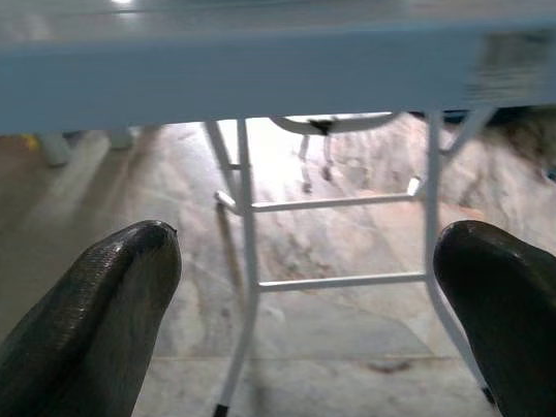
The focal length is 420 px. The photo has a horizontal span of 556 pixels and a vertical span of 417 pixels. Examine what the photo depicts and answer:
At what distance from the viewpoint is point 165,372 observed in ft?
2.77

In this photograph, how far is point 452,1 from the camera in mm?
198

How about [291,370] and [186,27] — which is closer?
[186,27]

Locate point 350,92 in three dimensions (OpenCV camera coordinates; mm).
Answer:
(34, -54, 196)

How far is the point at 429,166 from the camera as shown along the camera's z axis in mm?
734

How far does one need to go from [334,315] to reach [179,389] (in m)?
0.35

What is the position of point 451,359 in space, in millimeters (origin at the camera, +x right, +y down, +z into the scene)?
(344, 301, 832)

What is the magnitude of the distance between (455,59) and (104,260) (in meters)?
0.17

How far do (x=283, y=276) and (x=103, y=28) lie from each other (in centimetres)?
83.8

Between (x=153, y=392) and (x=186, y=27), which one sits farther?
(x=153, y=392)

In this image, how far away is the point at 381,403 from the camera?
785mm

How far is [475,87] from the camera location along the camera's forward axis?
19.6 centimetres

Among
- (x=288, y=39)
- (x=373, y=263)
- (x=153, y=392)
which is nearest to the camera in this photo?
(x=288, y=39)

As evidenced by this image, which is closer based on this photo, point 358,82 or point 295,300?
point 358,82

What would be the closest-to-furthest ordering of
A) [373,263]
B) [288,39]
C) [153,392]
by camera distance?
[288,39] < [153,392] < [373,263]

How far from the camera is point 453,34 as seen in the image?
18.1 centimetres

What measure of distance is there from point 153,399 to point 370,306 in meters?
0.48

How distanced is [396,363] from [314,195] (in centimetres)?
51.5

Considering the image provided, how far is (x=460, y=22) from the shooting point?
182 mm

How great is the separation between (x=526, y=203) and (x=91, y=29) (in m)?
1.17

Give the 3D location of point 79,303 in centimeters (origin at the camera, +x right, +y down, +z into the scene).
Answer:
(-3.0, 1.4, 6.3)

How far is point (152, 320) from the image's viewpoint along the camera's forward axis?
91 mm

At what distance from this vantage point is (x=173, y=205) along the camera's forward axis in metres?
1.19
